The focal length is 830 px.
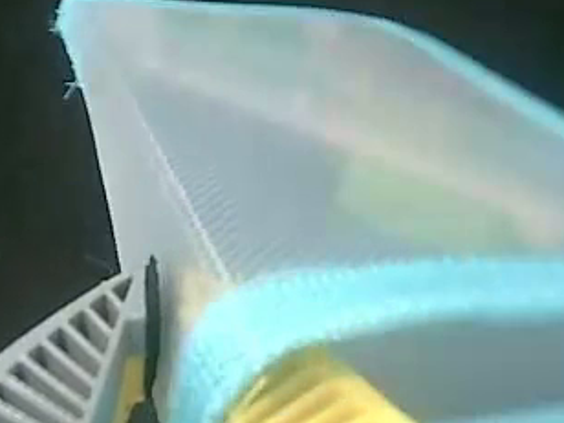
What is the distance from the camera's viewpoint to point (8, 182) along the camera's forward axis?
30.9cm

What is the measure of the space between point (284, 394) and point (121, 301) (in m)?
0.04

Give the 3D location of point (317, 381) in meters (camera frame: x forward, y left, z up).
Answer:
(0.104, -0.004, -0.021)

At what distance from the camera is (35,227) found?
0.31 metres

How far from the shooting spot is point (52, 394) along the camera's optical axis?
103 mm

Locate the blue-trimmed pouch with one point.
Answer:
(378, 167)

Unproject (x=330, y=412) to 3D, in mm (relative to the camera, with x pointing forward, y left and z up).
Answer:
(98, -6, -23)

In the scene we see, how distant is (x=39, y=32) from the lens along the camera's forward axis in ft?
1.03

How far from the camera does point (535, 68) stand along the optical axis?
0.32 metres

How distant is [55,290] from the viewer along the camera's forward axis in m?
0.30

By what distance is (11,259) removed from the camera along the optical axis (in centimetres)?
30.6

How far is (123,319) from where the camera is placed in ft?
0.39
